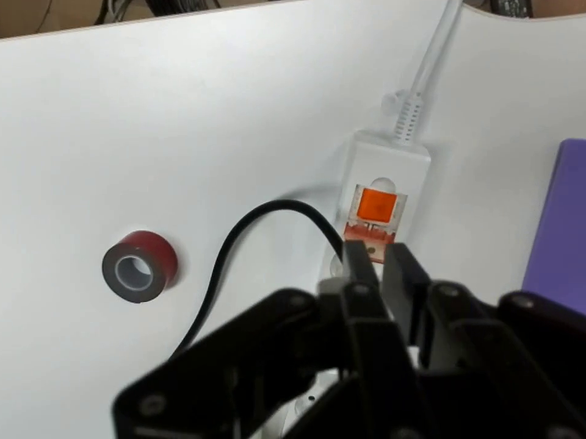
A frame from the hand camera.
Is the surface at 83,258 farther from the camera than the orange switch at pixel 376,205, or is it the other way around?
surface at 83,258

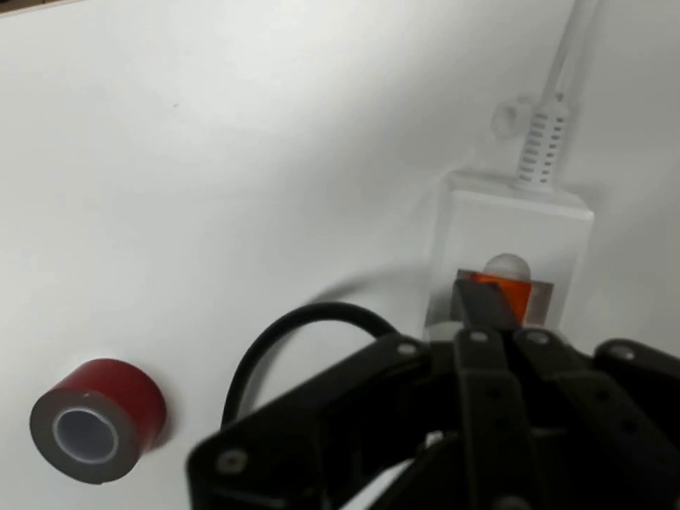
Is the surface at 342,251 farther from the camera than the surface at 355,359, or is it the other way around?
surface at 342,251

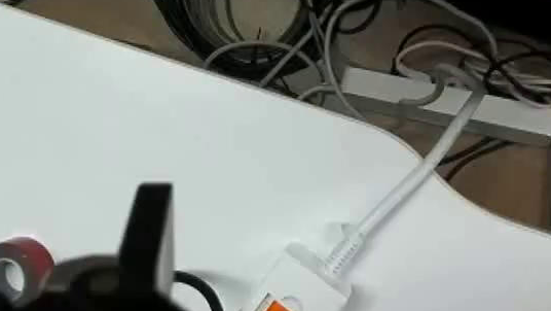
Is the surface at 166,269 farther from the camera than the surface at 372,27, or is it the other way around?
surface at 372,27

